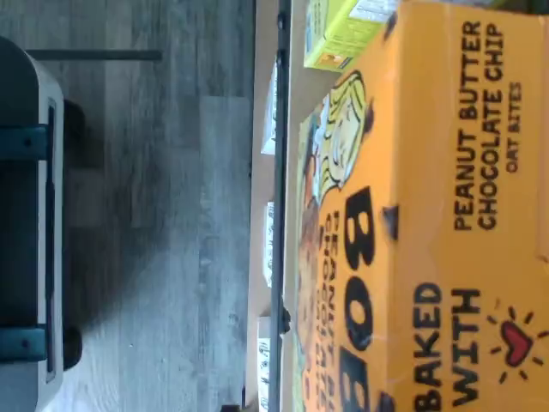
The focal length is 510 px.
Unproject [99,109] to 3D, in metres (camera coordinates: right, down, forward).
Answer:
(-0.335, -0.195, 0.958)

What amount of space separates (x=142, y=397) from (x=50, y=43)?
0.671m

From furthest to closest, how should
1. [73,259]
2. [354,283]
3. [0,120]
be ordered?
[73,259], [0,120], [354,283]

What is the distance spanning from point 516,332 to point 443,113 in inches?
2.03

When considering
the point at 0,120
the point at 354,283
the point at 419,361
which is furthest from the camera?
the point at 0,120

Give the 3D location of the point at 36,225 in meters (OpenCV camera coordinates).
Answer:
(-0.298, 0.012, 0.632)

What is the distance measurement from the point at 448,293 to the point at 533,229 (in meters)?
0.024

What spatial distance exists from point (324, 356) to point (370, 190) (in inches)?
2.62

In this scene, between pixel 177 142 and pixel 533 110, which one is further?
pixel 177 142

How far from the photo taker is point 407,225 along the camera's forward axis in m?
0.114

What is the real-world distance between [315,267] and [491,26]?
0.101 metres

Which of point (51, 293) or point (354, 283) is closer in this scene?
point (354, 283)

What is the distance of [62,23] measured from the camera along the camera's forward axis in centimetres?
95.9

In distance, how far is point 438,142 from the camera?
0.376 feet

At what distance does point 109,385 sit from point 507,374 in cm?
94.9

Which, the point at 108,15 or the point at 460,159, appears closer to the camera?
the point at 460,159

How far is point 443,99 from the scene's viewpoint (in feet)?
0.376

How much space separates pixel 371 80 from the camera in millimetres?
130

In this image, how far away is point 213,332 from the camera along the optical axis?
963 millimetres

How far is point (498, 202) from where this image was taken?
116 mm

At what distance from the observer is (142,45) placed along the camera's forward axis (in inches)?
37.99

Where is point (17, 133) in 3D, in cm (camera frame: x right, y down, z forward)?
(-30.9, -9.6, 60.9)

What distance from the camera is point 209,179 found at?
3.182 feet
